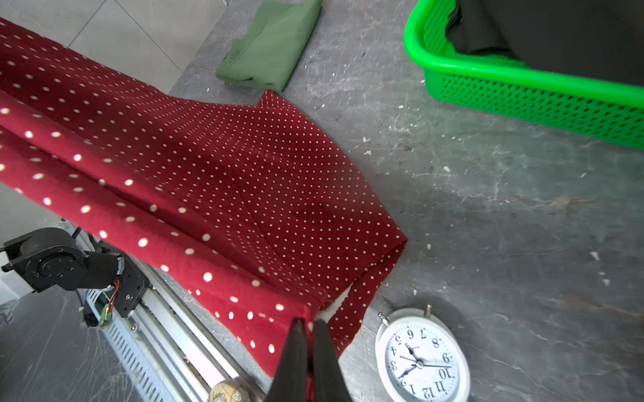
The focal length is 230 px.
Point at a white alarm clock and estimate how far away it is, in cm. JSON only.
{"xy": [423, 370], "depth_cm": 22.2}
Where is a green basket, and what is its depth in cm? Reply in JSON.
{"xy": [533, 98], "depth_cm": 25.3}
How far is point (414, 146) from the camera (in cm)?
33.7
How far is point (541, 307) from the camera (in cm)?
23.6
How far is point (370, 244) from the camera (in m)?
0.288
